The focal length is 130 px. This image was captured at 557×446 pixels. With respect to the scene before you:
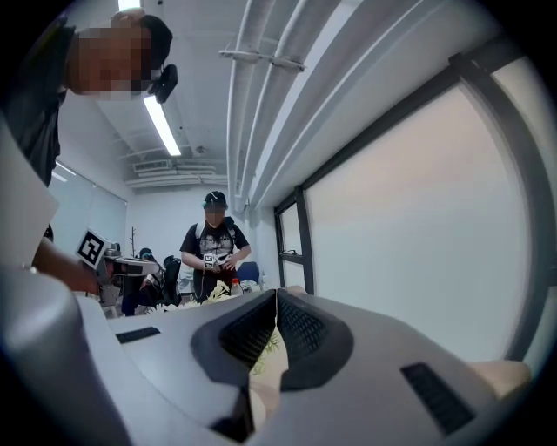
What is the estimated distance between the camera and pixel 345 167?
896 millimetres

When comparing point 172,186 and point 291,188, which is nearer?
point 291,188

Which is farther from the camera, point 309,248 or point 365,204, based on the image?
point 309,248

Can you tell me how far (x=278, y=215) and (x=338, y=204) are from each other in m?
1.325

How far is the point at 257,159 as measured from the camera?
1212mm

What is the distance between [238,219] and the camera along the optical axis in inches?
115.12

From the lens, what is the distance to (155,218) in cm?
236.6

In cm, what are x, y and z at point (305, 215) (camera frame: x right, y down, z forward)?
(29.7, -10.5, 144.6)

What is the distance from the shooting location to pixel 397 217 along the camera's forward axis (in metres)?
0.578

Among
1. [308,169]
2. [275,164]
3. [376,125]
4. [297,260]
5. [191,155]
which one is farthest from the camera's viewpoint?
[191,155]

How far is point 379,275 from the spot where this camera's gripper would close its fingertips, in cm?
89.8

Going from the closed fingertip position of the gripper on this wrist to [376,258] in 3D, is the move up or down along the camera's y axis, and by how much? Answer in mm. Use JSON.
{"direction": "down", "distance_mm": 156}

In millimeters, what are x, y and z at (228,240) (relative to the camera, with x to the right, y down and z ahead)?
(-429, 136, 1090)

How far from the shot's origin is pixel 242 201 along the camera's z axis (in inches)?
91.62

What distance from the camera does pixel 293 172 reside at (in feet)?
3.857

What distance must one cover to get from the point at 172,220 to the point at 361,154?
344.1 cm

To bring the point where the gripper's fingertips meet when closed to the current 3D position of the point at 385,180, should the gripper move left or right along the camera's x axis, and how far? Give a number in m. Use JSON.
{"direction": "right", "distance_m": 0.632}

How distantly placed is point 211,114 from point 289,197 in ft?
5.935

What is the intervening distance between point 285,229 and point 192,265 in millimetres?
1453

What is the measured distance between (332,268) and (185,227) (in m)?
2.948

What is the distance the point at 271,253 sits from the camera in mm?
2170

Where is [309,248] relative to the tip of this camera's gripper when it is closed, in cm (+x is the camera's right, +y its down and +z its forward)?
(34.4, 20.5, 129.4)

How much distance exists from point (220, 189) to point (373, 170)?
3068 millimetres

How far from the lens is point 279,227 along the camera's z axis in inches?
87.38

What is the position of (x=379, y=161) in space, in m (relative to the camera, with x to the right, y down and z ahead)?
(0.612, -0.386, 0.643)

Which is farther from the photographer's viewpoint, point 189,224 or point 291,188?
point 189,224

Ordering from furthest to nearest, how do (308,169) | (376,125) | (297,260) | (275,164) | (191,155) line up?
1. (191,155)
2. (297,260)
3. (275,164)
4. (308,169)
5. (376,125)
